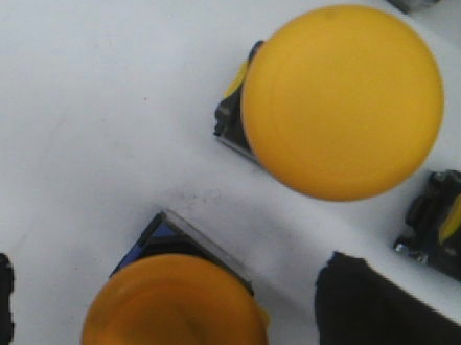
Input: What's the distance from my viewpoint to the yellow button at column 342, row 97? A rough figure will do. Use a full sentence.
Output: The yellow button at column 342, row 97 is at a depth of 0.10 m.
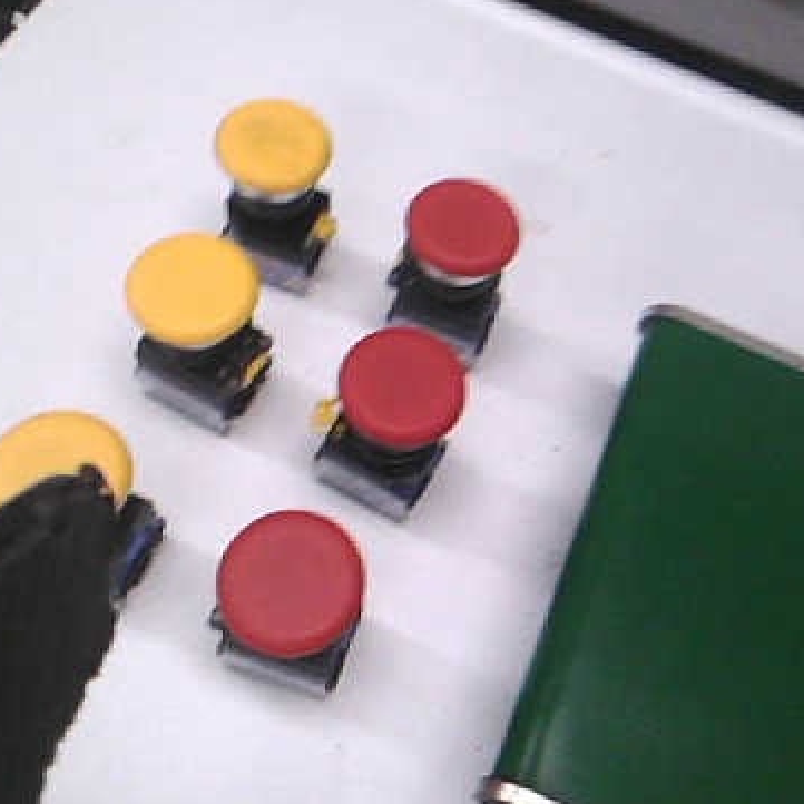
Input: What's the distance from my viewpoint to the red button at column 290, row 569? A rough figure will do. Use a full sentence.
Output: The red button at column 290, row 569 is at a depth of 0.29 m.
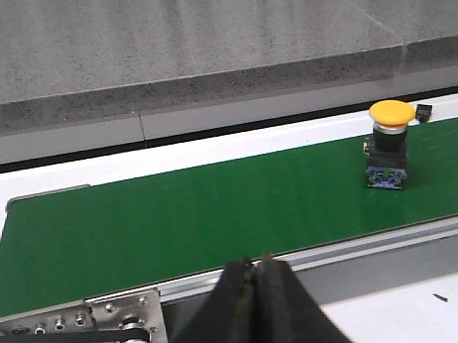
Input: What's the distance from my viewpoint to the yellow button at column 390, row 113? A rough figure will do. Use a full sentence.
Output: The yellow button at column 390, row 113 is at a depth of 0.42 m.
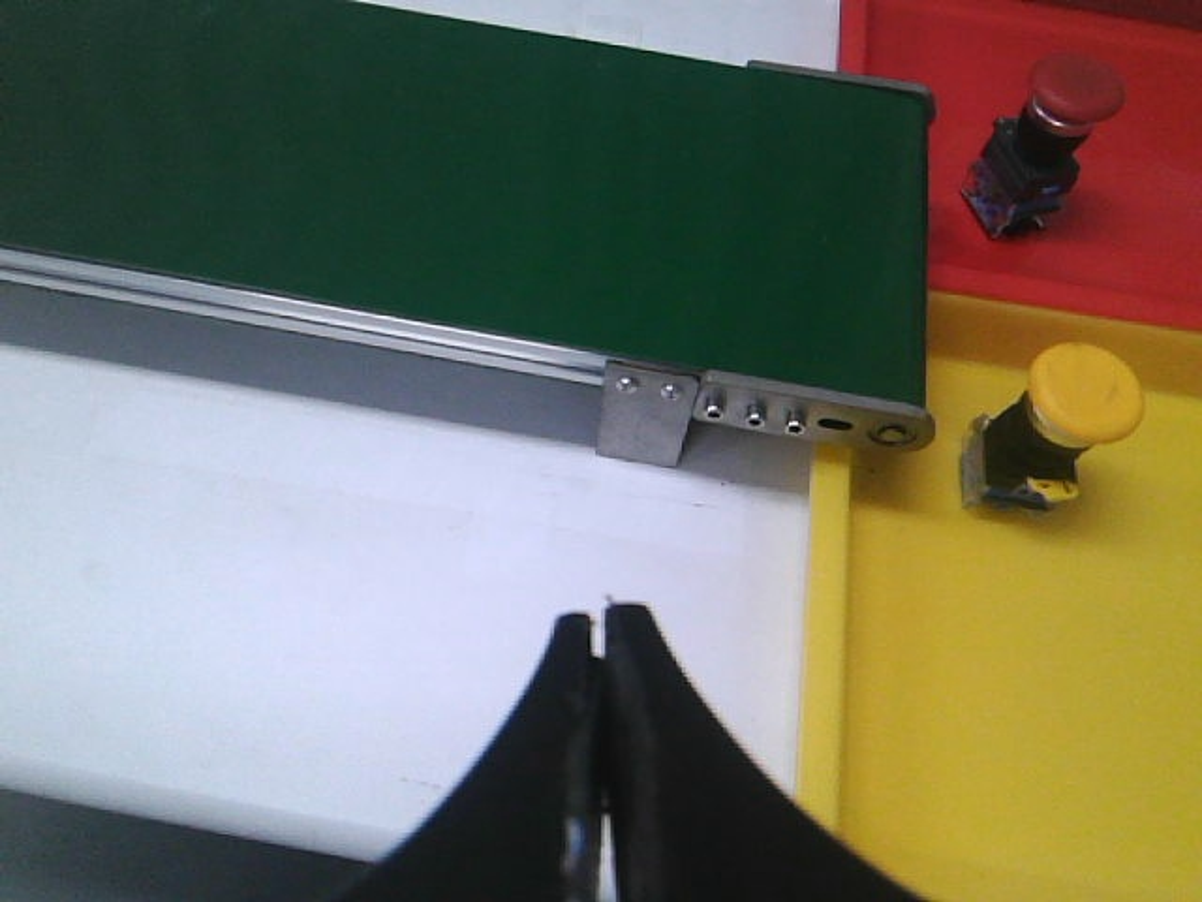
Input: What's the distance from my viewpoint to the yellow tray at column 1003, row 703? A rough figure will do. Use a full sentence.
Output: The yellow tray at column 1003, row 703 is at a depth of 0.34 m.
